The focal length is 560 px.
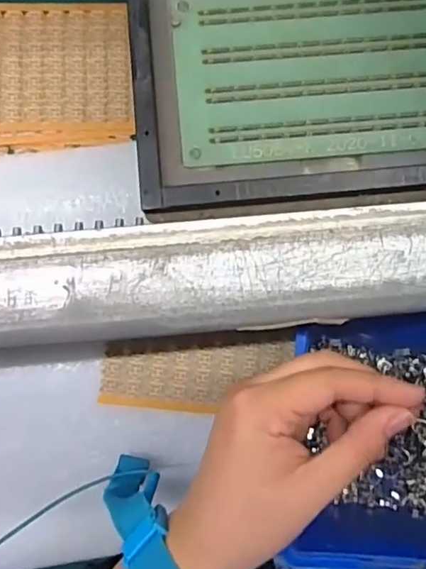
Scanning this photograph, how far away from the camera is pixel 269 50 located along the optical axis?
0.27 meters

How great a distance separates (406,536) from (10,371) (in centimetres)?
25.1

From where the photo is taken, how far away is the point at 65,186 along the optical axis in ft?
1.19

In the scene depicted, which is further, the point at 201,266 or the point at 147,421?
the point at 147,421

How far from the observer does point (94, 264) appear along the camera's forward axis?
0.824 feet

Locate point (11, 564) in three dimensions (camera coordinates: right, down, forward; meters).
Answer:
(-0.118, 0.165, 0.355)

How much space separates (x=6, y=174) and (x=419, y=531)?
1.080 ft

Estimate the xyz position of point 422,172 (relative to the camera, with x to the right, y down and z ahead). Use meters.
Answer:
(0.097, -0.052, 0.253)

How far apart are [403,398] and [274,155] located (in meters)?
0.12

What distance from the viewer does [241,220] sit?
25.6 centimetres

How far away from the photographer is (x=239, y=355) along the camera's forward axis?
1.161ft

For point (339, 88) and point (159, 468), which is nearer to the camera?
point (339, 88)

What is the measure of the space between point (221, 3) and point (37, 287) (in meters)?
0.16

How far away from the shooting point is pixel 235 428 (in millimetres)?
242

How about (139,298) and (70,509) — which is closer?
(139,298)

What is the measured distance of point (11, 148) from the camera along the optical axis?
0.37 metres

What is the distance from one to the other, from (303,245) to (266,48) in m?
0.10

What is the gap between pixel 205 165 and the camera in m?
0.26

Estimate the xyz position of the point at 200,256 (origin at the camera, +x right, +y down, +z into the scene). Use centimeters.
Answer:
(-0.5, -1.3, 25.1)

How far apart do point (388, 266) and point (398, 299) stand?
15 mm

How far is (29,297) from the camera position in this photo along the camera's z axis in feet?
0.83
